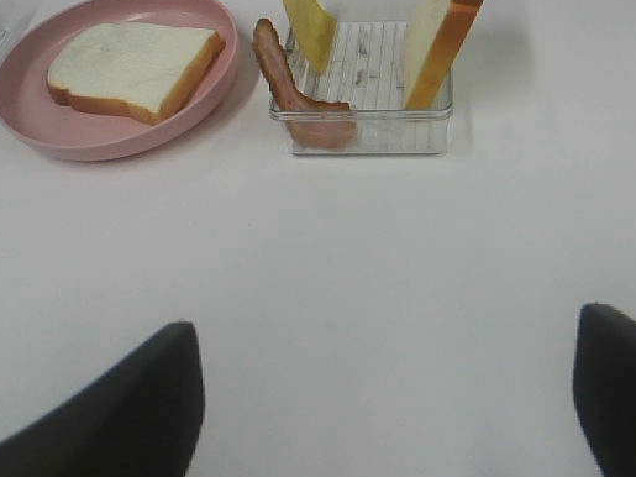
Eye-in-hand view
Q1. In a horizontally flipped copy of this image, which side of the crust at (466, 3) would the bacon strip be on, left or right?
A1. right

Q2. To make space for a caption beside the crust, away from the bacon strip, should the image be padded on the right or left edge?
A2. right

